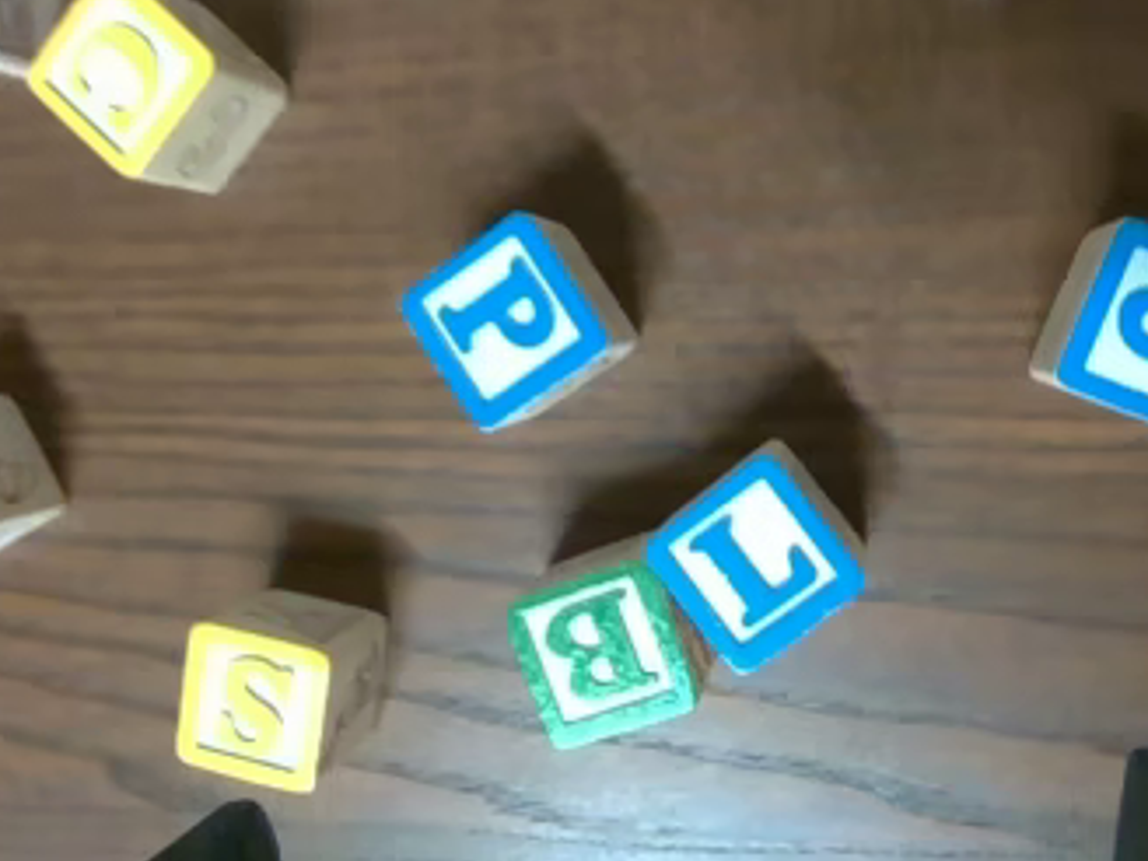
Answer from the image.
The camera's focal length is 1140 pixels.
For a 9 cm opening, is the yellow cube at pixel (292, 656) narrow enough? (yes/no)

Yes.

